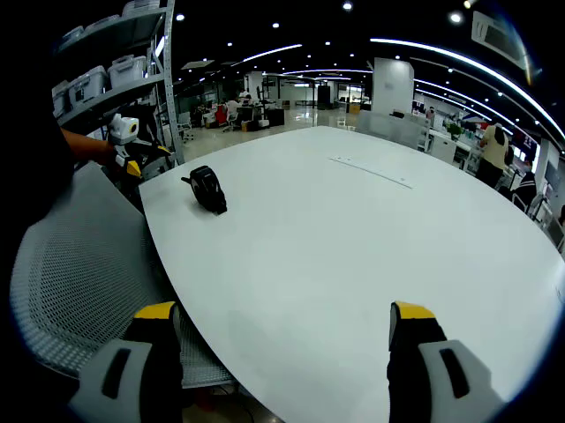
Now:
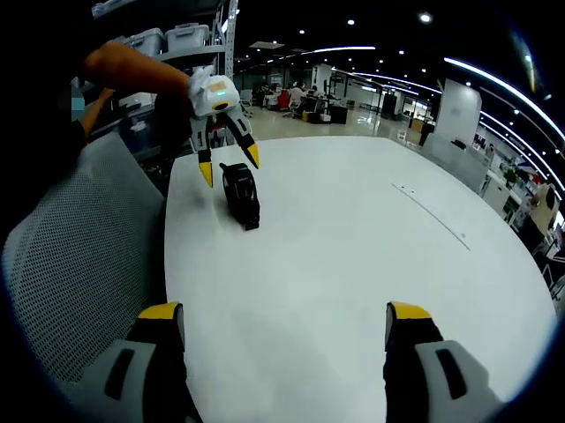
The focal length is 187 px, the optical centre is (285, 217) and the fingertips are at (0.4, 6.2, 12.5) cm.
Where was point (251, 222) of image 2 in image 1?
[220, 208]
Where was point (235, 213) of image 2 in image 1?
[205, 205]
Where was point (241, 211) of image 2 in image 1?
[210, 202]
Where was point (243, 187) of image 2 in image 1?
[209, 181]
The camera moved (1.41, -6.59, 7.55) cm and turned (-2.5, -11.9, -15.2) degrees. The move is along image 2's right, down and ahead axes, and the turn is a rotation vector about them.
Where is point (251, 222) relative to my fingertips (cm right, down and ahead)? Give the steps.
Match in image 1: (220, 208)
Lens distortion: small
With the camera's turn undone = (220, 208) rotated by (2.5, 11.9, 15.2) degrees = (266, 189)
Shift in y = 189 - 222 = -33 px
Pixels from centre = 189 - 217 = -28 px
Depth = (focal length · move down - pixels from centre · move ahead) / shift = (187 · (-6.59) - (-28) · 7.55) / (-33) = (-1232.33 - (-211.4)) / (-33) = -1020.93 / (-33) = 30.9 cm
Right of the camera = (x - centre x) · depth / focal length = (251 - 285) · 30.9 / 187 = -5.6 cm
Down from the camera = (y - centre y) · depth / focal length = (222 - 217) · 30.9 / 187 = 0.8 cm
Offset = (right, down, depth) - fingertips = (-5.6, 0.8, 30.9) - (0.4, 6.2, 12.5) = (-6.0, -5.4, 18.4) cm
If I closed now, would that point be between the fingertips? no
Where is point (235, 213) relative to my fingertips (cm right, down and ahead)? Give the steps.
Match in image 1: (205, 205)
Lens distortion: small
With the camera's turn undone = (205, 205) rotated by (2.5, 11.9, 15.2) degrees = (254, 183)
Shift in y = 183 - 213 = -30 px
Pixels from centre = 183 - 217 = -34 px
Depth = (focal length · move down - pixels from centre · move ahead) / shift = (187 · (-6.59) - (-34) · 7.55) / (-30) = (-1232.33 - (-256.7)) / (-30) = -975.63 / (-30) = 32.5 cm
Right of the camera ≈ -8.9 cm
Down from the camera ≈ -0.7 cm
Offset = (right, down, depth) - fingertips = (-8.9, -0.7, 32.5) - (0.4, 6.2, 12.5) = (-9.3, -6.9, 20.0) cm
If I closed now, would that point be between the fingertips? no
